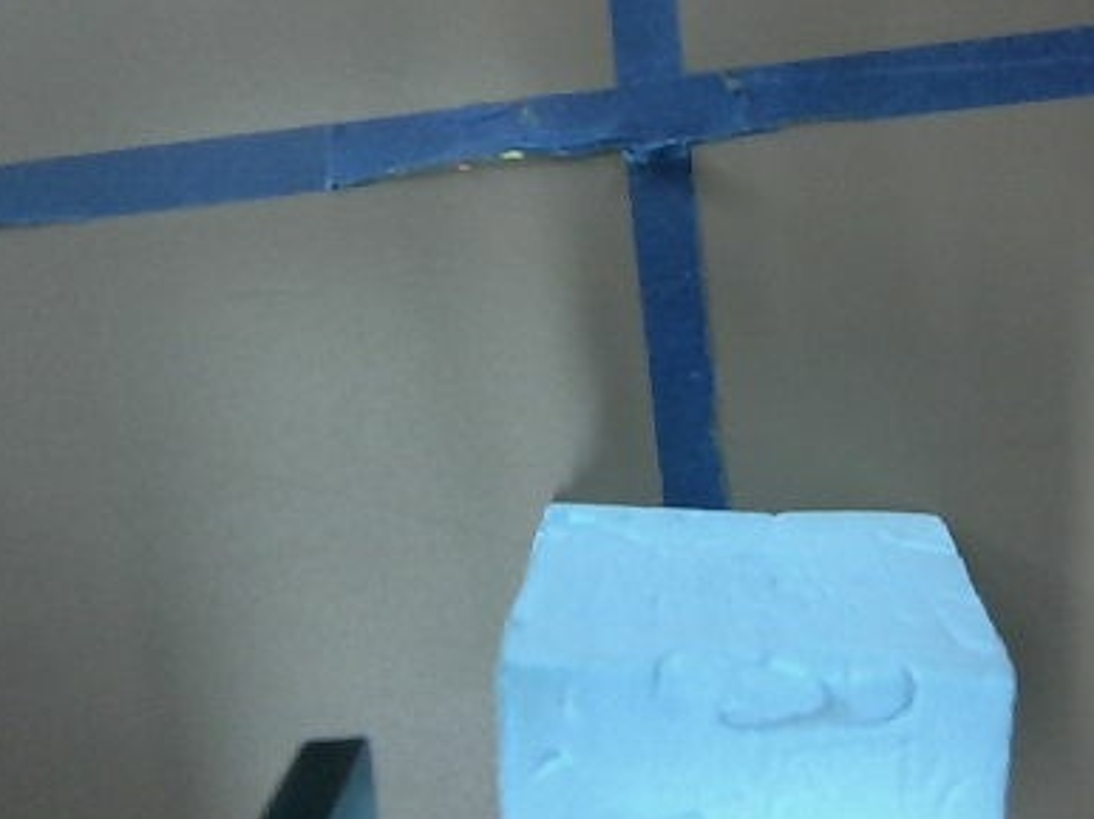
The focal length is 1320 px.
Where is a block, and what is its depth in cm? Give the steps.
Pixel: (755, 704)
Edges: (504, 734), (1008, 745)
Span in the image = sqrt((1008 - 504)^2 + (745 - 734)^2) = 504 px
Actual span ≈ 5.5 cm
Depth = focal length * actual span / span in the image = 1320 * 5.5 / 504 = 14.4 cm
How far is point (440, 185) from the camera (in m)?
0.198
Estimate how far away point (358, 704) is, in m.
0.210
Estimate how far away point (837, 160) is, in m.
0.194
